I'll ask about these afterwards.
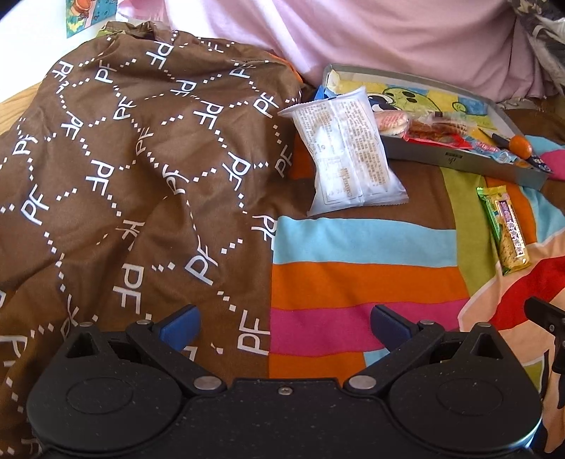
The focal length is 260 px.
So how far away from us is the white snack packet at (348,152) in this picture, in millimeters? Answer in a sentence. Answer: The white snack packet at (348,152) is at a depth of 242mm.
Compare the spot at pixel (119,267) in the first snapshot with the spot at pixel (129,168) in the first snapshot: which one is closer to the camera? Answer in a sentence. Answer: Out of the spot at pixel (119,267) in the first snapshot and the spot at pixel (129,168) in the first snapshot, closest to the camera is the spot at pixel (119,267) in the first snapshot.
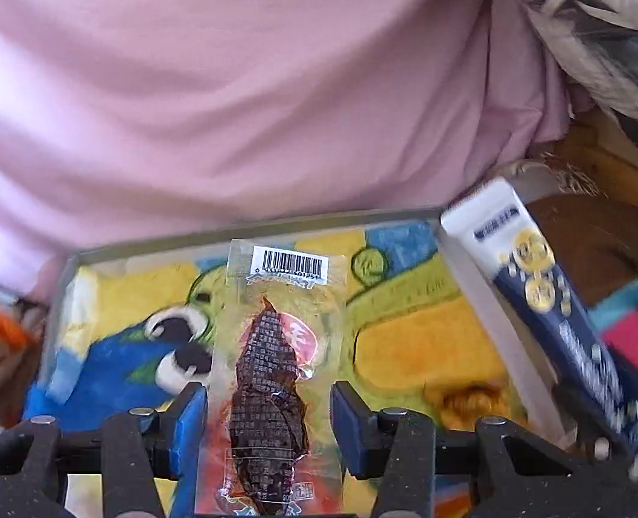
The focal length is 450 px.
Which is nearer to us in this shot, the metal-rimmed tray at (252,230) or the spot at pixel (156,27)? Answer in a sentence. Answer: The nearer to the camera, of the metal-rimmed tray at (252,230) and the spot at pixel (156,27), is the spot at pixel (156,27).
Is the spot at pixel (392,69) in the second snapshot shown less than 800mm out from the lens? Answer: yep
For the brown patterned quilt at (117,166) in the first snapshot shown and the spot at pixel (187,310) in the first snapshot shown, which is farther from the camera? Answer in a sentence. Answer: Of the brown patterned quilt at (117,166) in the first snapshot shown and the spot at pixel (187,310) in the first snapshot shown, the more distant from the viewpoint is the brown patterned quilt at (117,166) in the first snapshot shown.
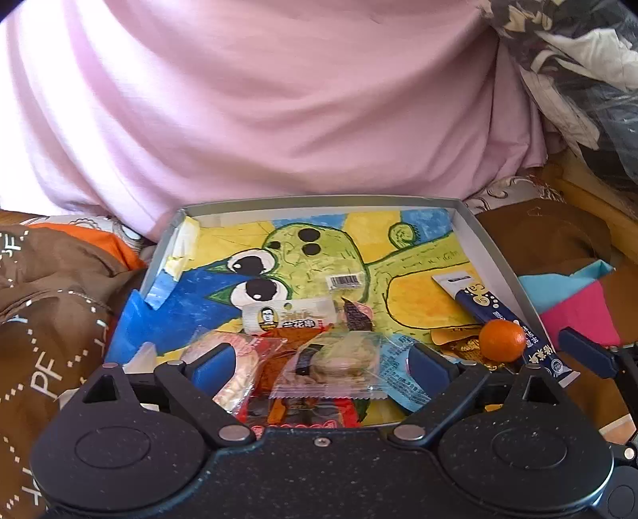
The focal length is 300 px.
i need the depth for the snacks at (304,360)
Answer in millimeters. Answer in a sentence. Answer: The snacks at (304,360) lie at roughly 166mm from the camera.
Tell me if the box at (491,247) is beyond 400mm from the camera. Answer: nope
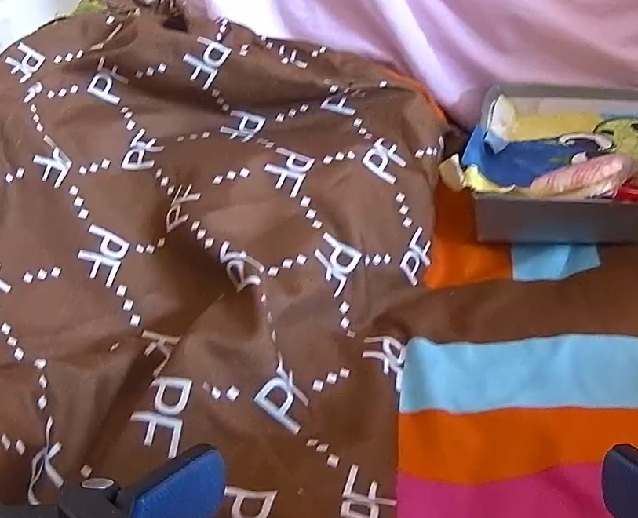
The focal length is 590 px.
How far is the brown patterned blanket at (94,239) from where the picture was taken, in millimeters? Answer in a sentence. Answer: The brown patterned blanket at (94,239) lies at roughly 318mm from the camera.
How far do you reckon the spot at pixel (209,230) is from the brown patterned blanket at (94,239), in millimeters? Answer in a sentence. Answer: The distance separating the spot at pixel (209,230) and the brown patterned blanket at (94,239) is roughly 70mm.
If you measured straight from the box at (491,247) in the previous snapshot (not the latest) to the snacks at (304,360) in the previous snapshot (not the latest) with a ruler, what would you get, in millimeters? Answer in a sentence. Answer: The distance from the box at (491,247) in the previous snapshot (not the latest) to the snacks at (304,360) in the previous snapshot (not the latest) is 238mm.
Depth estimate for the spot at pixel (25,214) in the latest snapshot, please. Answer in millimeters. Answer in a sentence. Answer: The z-distance from the camera to the spot at pixel (25,214) in the latest snapshot is 314mm.
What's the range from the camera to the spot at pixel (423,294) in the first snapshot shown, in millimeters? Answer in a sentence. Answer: The estimated depth of the spot at pixel (423,294) in the first snapshot shown from the camera is 215mm.
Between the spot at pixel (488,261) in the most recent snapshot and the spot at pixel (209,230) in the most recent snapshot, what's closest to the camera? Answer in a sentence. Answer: Looking at the spot at pixel (488,261) in the most recent snapshot and the spot at pixel (209,230) in the most recent snapshot, the camera sits closer to the spot at pixel (209,230) in the most recent snapshot.
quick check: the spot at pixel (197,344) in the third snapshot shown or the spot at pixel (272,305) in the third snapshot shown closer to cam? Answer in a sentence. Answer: Measured from the camera, the closer of the spot at pixel (197,344) in the third snapshot shown and the spot at pixel (272,305) in the third snapshot shown is the spot at pixel (197,344) in the third snapshot shown.
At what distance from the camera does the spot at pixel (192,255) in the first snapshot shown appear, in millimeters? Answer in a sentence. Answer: Measured from the camera, the spot at pixel (192,255) in the first snapshot shown is 181mm away.
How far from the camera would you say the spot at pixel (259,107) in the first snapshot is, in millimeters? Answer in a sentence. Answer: Seen from the camera, the spot at pixel (259,107) in the first snapshot lies at a depth of 262mm.
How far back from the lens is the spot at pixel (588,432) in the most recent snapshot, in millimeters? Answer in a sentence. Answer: The photo places the spot at pixel (588,432) in the most recent snapshot at a depth of 259mm.
